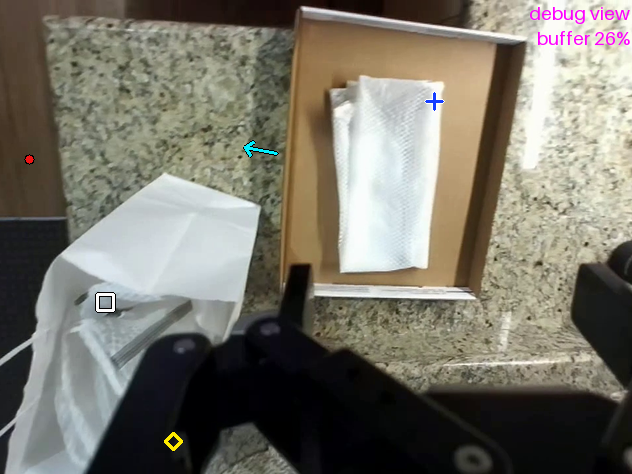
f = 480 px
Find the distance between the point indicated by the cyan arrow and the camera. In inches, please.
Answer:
28.0
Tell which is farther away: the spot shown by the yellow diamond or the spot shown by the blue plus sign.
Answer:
spot shown by the blue plus sign
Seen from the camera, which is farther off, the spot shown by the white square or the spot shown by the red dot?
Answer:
spot shown by the red dot
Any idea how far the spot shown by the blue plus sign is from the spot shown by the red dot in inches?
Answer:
52.1
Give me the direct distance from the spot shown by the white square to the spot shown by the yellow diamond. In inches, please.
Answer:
14.0
